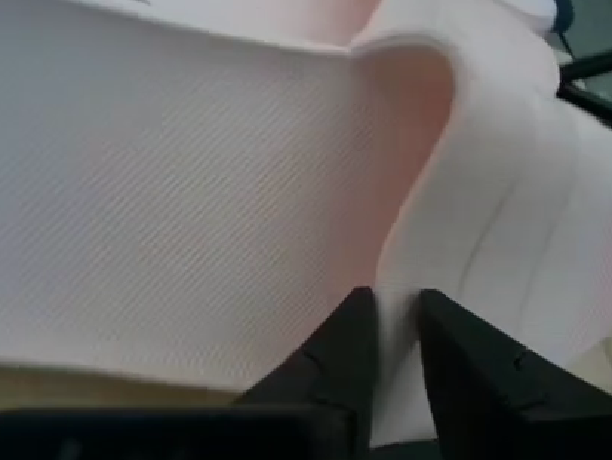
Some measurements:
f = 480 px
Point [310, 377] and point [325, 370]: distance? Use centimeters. roughly 0.3 centimetres
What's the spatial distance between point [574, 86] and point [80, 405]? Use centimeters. roughly 71.6 centimetres
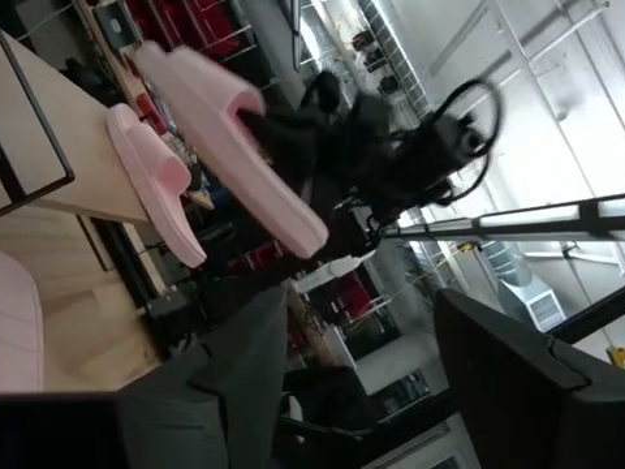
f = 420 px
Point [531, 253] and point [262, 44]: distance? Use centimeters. roughly 365.5 centimetres
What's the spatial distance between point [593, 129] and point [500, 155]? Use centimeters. roughly 93.9 centimetres
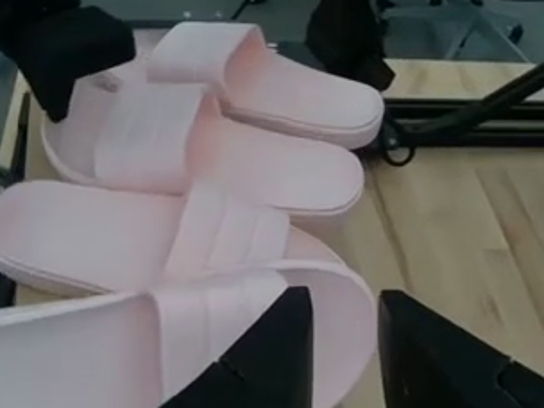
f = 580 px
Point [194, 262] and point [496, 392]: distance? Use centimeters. roughly 29.9 centimetres
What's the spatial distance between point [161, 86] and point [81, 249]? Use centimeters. roughly 15.6 centimetres
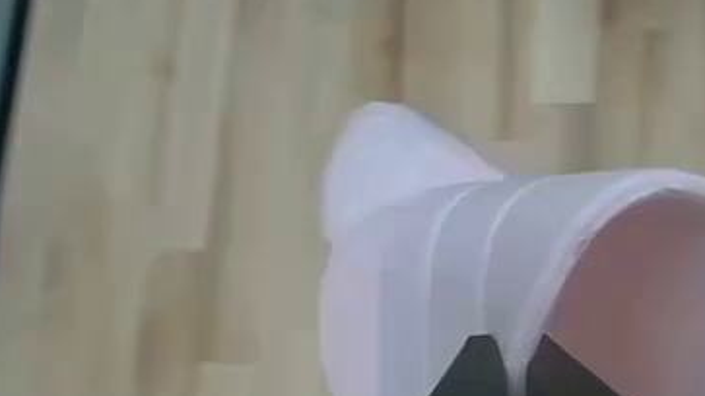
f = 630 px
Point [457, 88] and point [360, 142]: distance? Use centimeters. roughly 7.7 centimetres
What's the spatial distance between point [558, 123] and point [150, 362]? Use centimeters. roughly 33.3 centimetres
